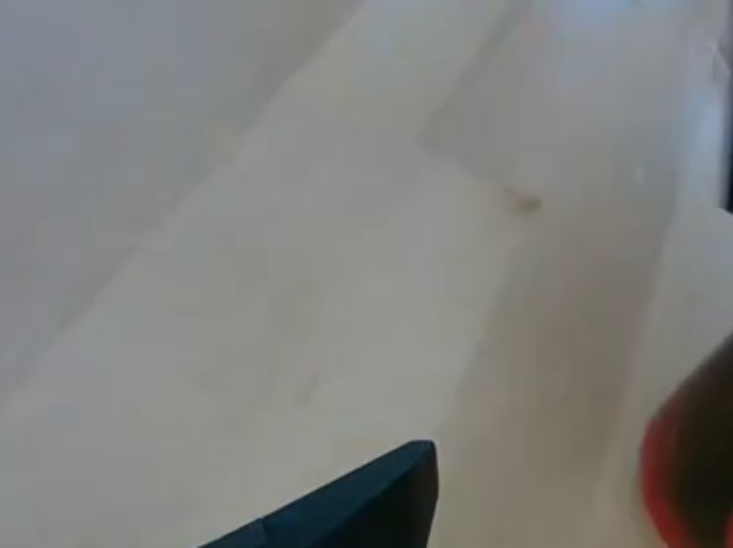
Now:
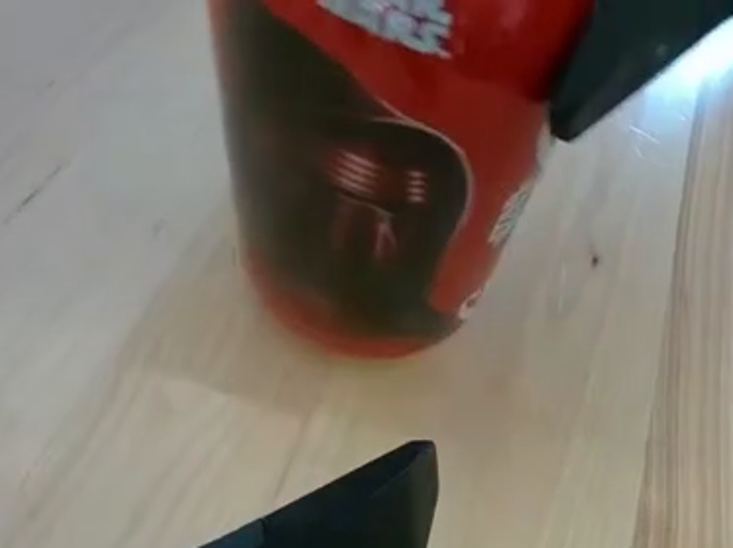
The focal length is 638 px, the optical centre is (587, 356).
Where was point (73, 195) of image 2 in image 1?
[343, 384]
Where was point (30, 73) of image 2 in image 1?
[305, 261]
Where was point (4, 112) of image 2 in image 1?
[287, 303]
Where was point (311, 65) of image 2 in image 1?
moved
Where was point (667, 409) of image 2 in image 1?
out of view
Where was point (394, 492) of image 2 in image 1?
on the gripper
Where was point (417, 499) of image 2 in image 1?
on the gripper
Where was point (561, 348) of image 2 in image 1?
out of view
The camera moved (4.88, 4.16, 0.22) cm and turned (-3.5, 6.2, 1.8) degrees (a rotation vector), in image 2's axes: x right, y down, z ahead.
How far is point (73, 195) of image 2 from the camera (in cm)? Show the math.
Same point in image 1: (343, 384)
Lens distortion: too large to triangulate
Depth: about 16.4 cm
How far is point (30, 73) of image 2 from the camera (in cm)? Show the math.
Same point in image 1: (305, 261)
Lens distortion: too large to triangulate
Depth: about 17.3 cm
